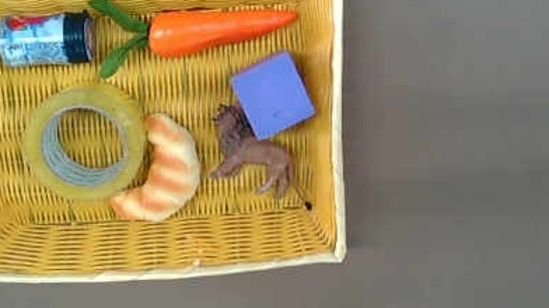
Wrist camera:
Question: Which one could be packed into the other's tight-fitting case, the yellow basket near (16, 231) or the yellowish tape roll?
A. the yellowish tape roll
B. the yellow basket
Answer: A

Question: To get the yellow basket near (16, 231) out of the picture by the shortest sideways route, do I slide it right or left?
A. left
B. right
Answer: A

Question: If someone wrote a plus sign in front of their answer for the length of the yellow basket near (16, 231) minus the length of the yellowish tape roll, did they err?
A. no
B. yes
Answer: A

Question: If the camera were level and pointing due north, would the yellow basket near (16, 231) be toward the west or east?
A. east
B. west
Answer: B

